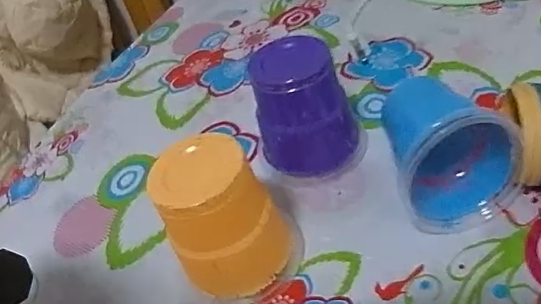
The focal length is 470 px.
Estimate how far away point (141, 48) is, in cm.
50.9
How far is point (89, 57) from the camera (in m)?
0.79
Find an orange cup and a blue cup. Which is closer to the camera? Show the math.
Orange cup: pixel (228, 233), depth: about 22.9 cm
Blue cup: pixel (445, 192), depth: about 28.6 cm
Compare the depths: 22.9 < 28.6
Answer: orange cup
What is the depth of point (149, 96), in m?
0.43
